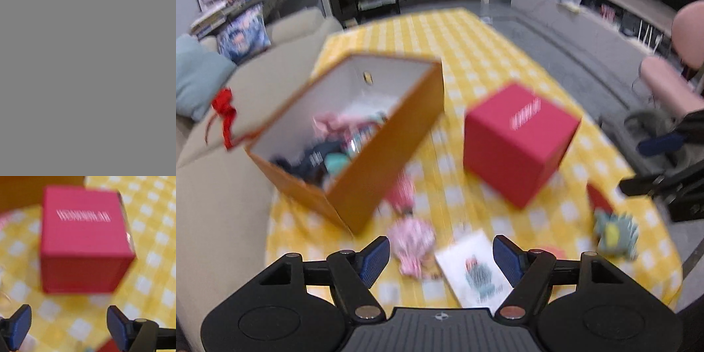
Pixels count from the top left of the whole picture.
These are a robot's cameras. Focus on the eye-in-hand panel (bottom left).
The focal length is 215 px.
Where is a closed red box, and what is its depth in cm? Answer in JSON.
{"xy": [84, 238], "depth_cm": 24.7}
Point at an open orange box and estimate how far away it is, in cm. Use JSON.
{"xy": [13, 189], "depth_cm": 36.7}
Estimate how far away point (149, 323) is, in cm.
10.1
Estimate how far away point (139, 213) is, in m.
0.436
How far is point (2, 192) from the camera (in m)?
0.361
